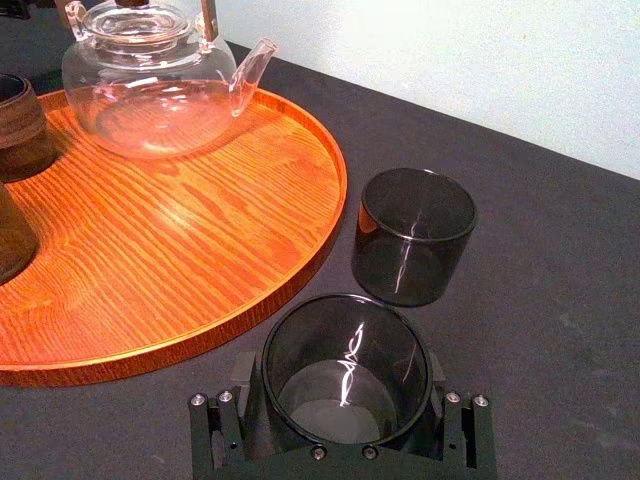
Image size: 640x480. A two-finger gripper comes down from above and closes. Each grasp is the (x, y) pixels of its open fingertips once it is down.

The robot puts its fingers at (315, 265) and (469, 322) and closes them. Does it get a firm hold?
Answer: No

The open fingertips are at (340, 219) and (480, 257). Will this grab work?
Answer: Yes

